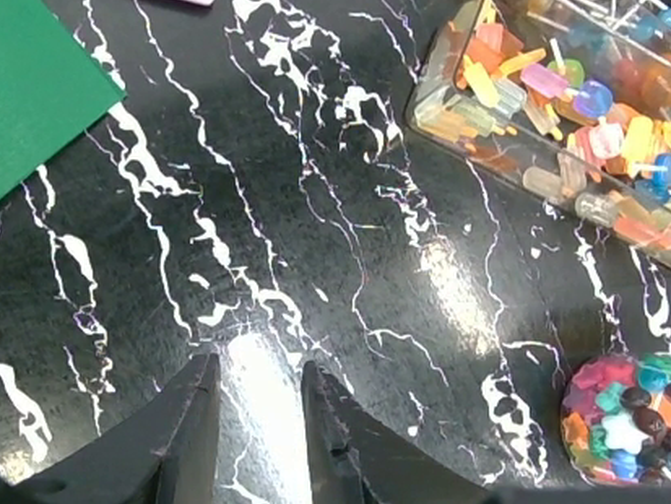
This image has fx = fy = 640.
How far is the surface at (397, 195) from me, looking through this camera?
Approximately 38.5 cm.
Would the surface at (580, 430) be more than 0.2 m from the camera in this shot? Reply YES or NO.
YES
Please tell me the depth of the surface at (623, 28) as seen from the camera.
The depth is 43.5 cm.
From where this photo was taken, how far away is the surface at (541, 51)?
40.1 cm or so.
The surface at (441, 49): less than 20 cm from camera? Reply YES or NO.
NO
